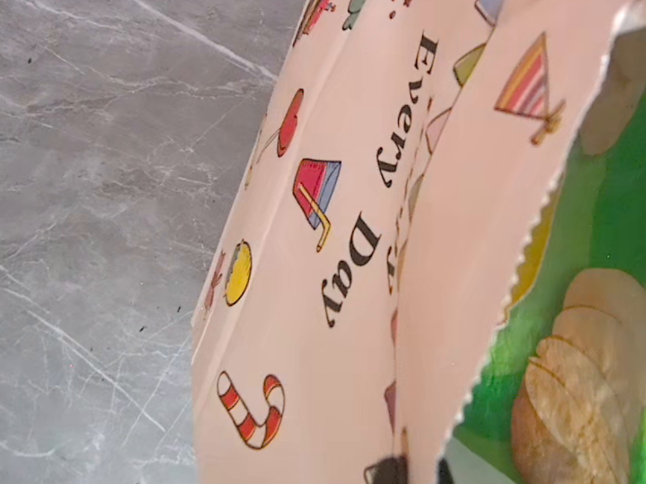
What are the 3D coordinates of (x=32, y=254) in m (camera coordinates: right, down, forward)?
(-0.188, 0.003, 0.415)

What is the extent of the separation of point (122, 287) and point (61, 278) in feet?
0.14

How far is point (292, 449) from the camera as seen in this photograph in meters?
0.15

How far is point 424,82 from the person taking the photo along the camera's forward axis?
5.35 inches

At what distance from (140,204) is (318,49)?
23.4 cm

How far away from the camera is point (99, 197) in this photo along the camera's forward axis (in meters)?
0.42

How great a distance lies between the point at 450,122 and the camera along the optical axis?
108mm

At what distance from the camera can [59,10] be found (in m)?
0.46

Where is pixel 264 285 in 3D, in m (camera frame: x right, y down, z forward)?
(-0.017, 0.012, 0.189)

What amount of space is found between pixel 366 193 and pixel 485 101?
2.41 inches

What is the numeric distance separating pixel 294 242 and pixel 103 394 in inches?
9.95

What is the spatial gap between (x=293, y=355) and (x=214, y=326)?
0.190 ft

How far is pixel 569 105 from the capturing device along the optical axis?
73 mm

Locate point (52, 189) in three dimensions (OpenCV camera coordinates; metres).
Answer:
(-0.182, -0.038, 0.423)

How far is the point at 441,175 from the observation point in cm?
10.5

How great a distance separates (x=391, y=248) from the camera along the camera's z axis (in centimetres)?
13.5

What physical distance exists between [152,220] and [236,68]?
0.12m

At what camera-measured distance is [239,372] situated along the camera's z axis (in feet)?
0.61
